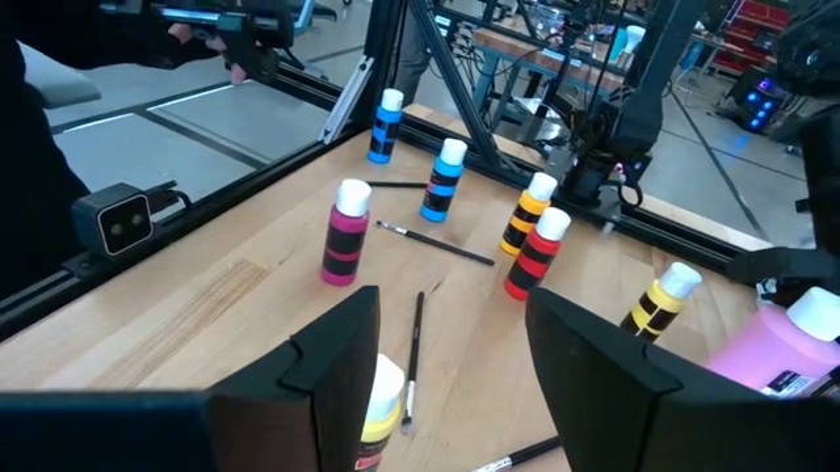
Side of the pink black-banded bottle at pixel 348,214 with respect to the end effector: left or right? Left.
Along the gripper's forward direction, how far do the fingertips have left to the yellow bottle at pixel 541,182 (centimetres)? 35.9 cm.
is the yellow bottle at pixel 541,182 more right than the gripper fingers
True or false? True.
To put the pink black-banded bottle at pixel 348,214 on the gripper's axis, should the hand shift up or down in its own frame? Down.
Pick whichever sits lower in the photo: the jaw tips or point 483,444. Point 483,444.
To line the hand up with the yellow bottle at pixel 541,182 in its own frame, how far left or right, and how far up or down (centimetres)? 12.4 cm right; 5.7 cm down.
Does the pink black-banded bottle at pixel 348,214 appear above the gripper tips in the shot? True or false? True.
